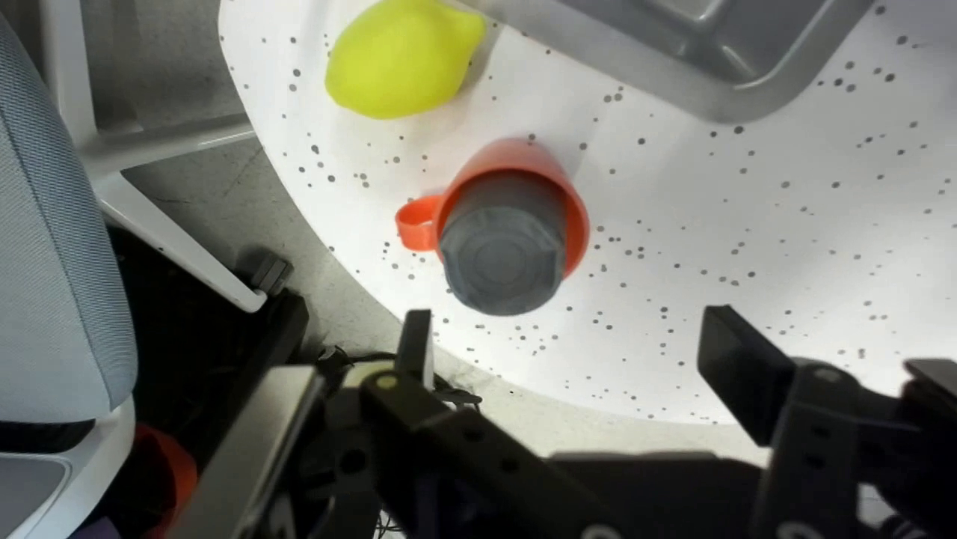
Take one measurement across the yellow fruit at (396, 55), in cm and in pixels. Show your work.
Physical span ≈ 4.3 cm
Edges: (339, 36), (462, 79)
Span in the image = √((462 - 339)² + (79 - 36)²) = 130 px
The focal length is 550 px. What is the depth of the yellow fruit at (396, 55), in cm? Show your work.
Depth = focal length × physical span / span in the image = 550 × 4.3 / 130 = 18.2 cm
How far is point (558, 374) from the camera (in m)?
0.29
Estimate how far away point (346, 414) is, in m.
0.11
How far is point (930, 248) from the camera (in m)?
0.23
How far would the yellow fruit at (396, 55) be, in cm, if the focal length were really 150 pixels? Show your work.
Depth = focal length × physical span / span in the image = 150 × 4.3 / 130 = 5.0 cm
